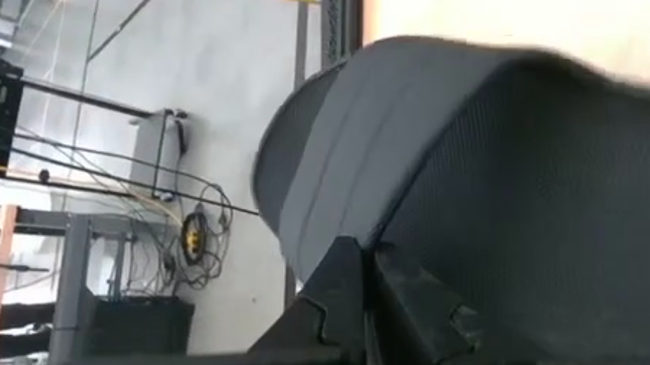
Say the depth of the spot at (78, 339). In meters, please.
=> 2.08 m
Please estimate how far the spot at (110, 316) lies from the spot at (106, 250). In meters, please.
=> 0.55 m
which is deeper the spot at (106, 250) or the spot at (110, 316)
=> the spot at (106, 250)
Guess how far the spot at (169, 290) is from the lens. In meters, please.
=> 2.50 m
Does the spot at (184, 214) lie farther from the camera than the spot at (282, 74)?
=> yes
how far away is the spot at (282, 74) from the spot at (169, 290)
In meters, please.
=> 1.30 m
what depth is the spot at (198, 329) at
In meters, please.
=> 2.29 m
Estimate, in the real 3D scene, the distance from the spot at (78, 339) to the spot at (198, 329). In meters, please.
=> 0.52 m
